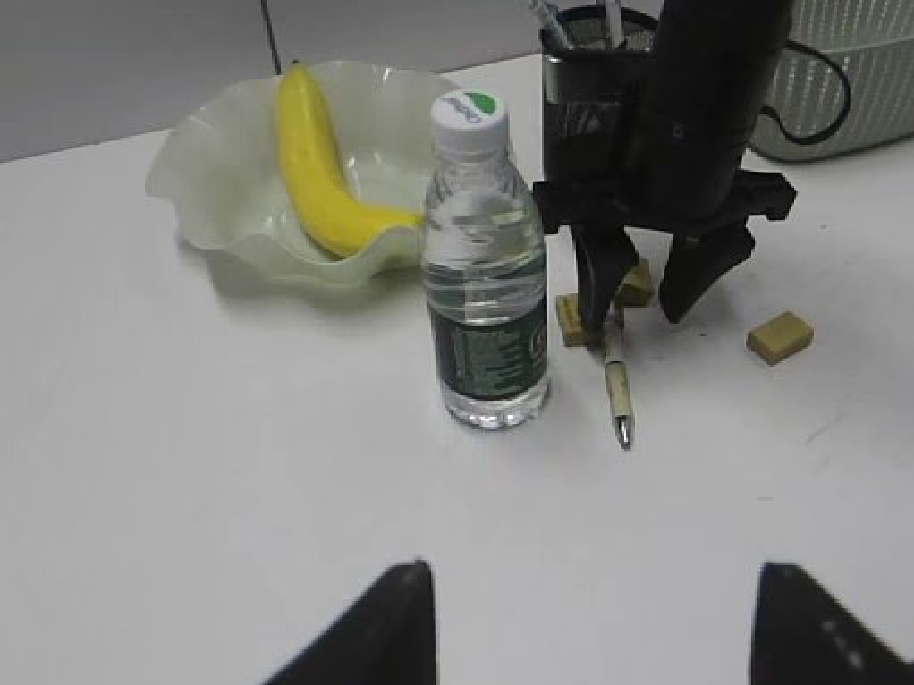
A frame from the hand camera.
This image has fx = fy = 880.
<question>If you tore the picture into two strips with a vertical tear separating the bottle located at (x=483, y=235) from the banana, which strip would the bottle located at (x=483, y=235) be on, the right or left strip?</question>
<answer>right</answer>
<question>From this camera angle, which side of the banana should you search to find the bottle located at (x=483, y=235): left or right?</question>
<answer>right</answer>
